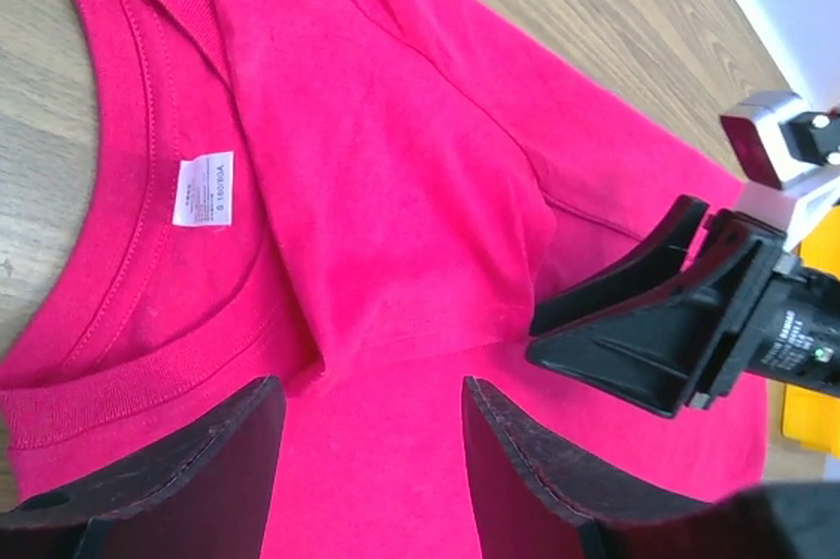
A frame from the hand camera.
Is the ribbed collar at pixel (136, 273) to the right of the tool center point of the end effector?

nope

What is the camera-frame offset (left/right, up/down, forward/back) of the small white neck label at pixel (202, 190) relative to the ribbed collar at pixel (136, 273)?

right 2.6 centimetres; up 2.9 centimetres; back 0.6 centimetres

